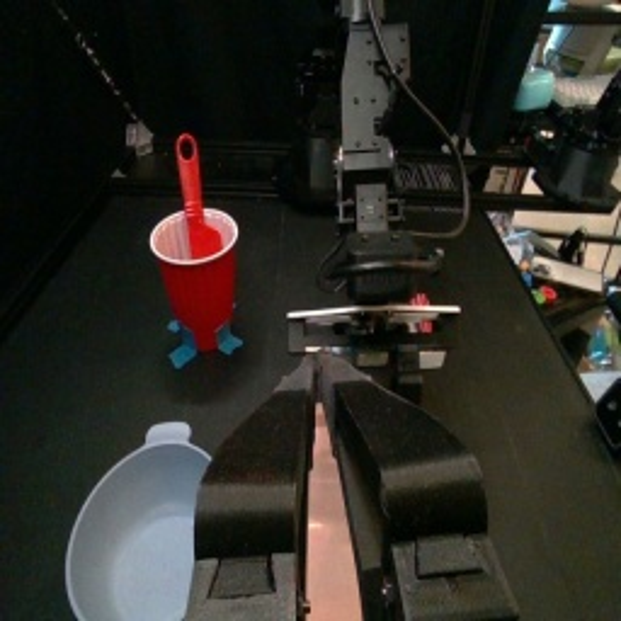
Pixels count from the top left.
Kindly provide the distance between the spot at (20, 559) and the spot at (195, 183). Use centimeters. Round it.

31 cm

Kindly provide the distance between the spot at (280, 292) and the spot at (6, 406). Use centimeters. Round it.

33 cm

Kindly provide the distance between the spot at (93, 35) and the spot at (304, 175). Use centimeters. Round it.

45 cm

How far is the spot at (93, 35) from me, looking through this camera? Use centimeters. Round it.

71 cm

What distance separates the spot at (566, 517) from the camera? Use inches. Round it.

14 in

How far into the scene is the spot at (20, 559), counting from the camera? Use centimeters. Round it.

32 cm

